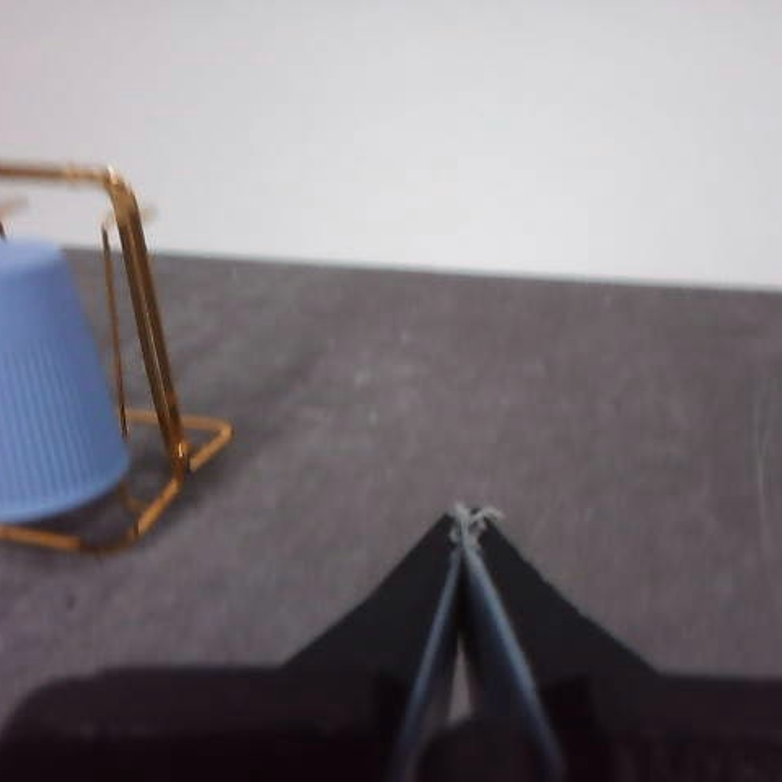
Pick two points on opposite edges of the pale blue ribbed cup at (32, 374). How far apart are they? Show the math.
Real size ≈ 11.8 cm
Edge pixels: (32, 241), (32, 520)
Apparent size = 520 - 241 = 279 px
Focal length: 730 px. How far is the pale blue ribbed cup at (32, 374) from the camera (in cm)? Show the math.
Depth = focal length * real size / apparent size = 730 * 11.8 / 279 = 30.9 cm
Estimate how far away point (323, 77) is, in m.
0.713
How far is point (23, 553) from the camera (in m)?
0.355
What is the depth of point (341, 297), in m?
0.691
